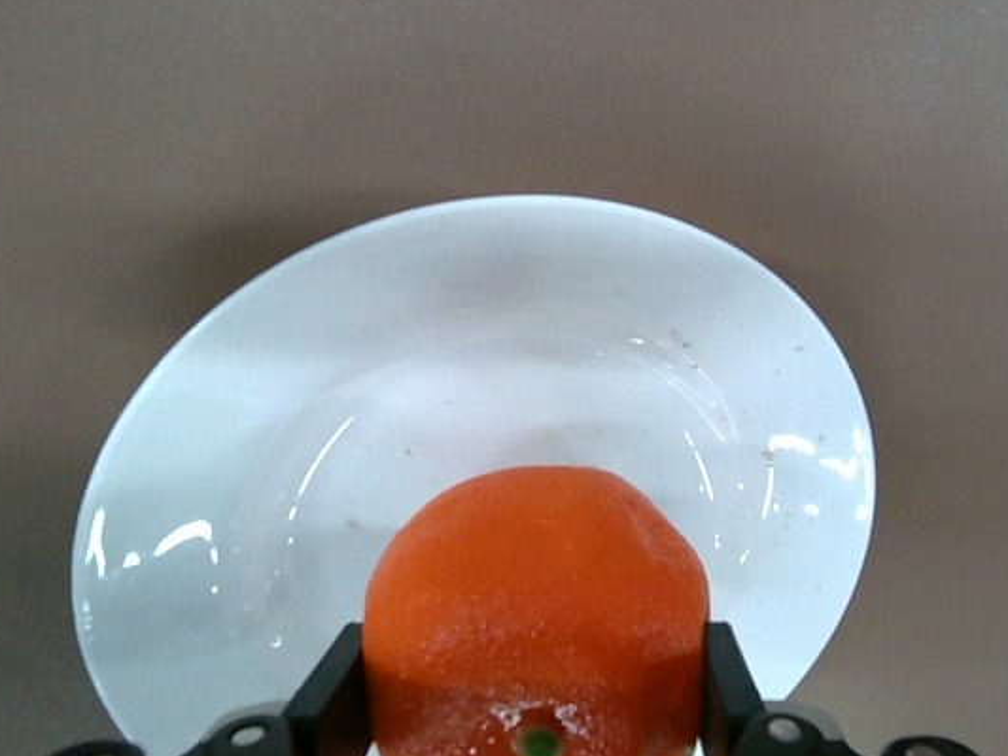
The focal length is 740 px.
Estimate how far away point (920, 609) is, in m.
0.310
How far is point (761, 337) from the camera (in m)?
0.204
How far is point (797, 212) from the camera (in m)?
0.221
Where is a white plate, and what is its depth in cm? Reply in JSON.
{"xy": [439, 344], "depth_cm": 19.9}
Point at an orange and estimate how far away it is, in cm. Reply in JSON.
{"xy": [532, 624], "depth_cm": 12.6}
